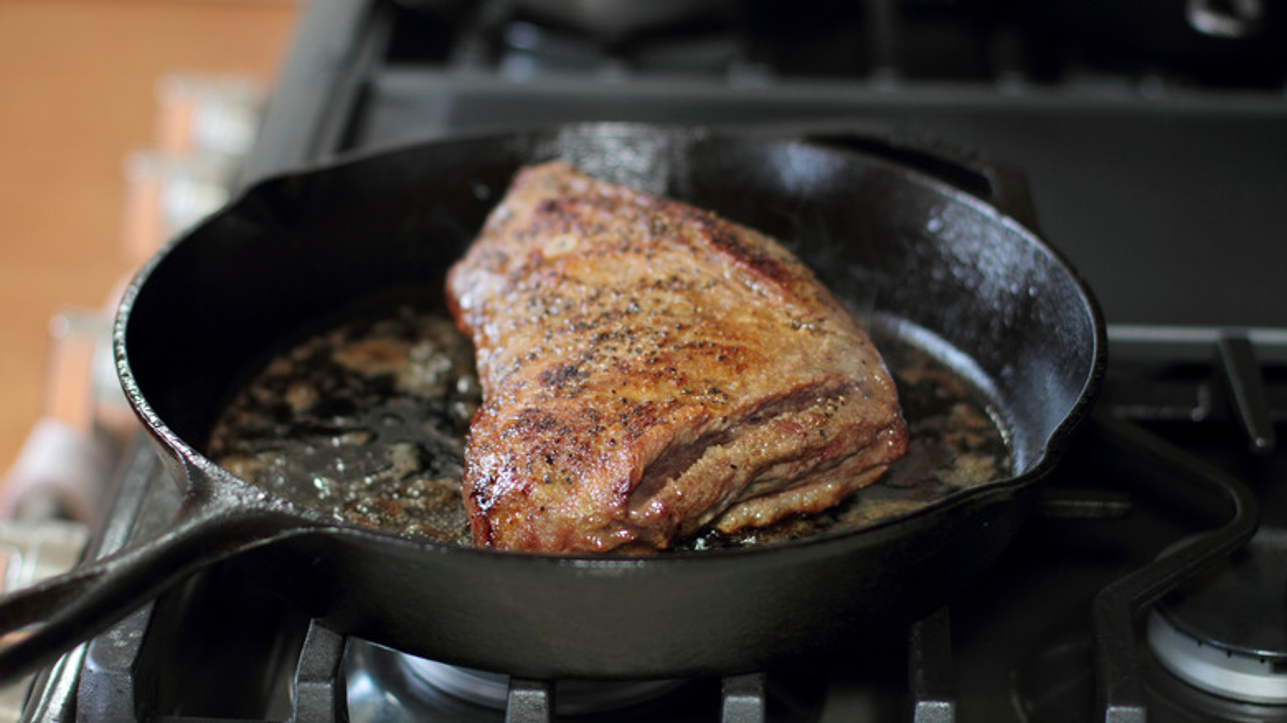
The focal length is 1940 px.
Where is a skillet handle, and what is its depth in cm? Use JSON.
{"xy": [944, 165], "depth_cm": 72.7}
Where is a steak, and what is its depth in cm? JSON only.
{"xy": [655, 373], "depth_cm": 59.3}
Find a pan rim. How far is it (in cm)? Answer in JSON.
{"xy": [616, 560], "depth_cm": 50.0}
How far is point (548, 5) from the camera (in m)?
0.89
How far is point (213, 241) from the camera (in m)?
0.68
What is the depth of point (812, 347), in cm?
61.3
